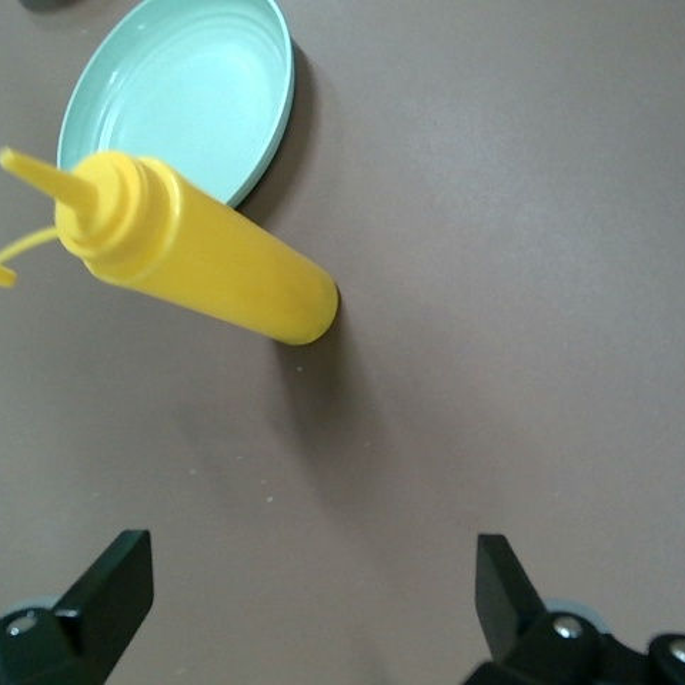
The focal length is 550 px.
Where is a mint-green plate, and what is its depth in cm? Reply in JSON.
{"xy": [186, 86], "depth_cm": 38.7}
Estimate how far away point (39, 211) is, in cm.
44.4
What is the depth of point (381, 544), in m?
0.270
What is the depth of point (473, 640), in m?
0.244
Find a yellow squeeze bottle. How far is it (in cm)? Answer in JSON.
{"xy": [150, 234], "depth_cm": 18.2}
